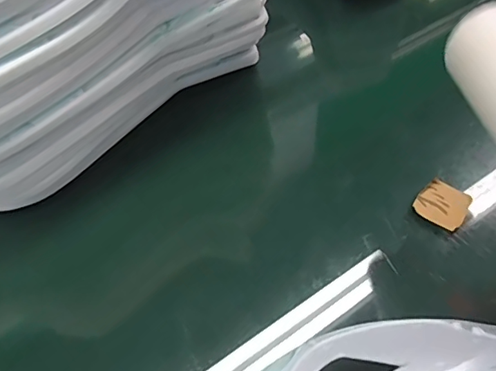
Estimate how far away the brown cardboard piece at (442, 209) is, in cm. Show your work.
Endpoints: (418, 193), (467, 219)
Physical span ~ 3.8 cm
Span in pixels = sqrt((467 - 418)**2 + (219 - 193)**2) = 55 px
Focal length ~ 500 px
Depth = focal length * physical span / span in pixels = 500 * 3.8 / 55 = 34.5 cm
